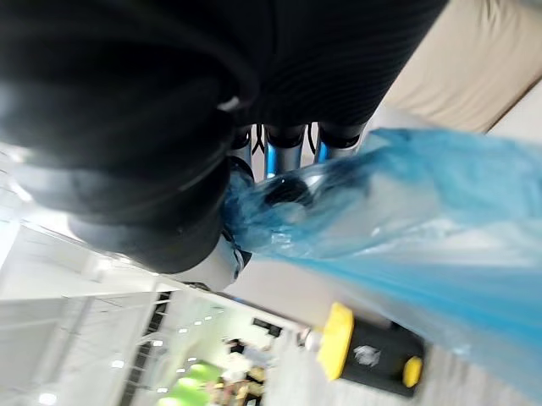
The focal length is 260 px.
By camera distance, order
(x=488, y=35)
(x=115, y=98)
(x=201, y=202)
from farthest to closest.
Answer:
(x=488, y=35) > (x=201, y=202) > (x=115, y=98)

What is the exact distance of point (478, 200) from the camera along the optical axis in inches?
4.23

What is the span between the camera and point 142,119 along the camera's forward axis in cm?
4.4

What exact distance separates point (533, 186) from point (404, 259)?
0.08m

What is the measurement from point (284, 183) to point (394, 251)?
50mm

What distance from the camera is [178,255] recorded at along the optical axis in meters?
0.07

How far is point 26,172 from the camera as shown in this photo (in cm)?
4.5

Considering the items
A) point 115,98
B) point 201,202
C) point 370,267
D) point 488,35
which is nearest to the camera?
point 115,98

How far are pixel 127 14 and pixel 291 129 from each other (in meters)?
0.07

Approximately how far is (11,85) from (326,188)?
0.10 meters

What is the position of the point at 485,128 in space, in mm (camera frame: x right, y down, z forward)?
(630, -238, 708)

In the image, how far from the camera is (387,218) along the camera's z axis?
102 millimetres

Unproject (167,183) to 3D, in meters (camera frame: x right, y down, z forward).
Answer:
(-0.020, -0.006, 0.052)

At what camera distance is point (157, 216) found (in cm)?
5.7

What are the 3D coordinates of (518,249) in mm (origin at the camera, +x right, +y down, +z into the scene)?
(107, 15, 104)

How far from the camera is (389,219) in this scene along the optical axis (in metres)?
0.10

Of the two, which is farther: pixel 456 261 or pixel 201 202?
pixel 456 261

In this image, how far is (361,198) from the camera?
10.5 cm

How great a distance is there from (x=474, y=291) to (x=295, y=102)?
96 mm

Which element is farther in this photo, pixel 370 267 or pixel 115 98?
pixel 370 267

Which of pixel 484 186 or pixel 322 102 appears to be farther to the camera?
pixel 484 186

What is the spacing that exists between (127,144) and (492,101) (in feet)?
2.97

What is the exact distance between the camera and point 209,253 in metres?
0.08
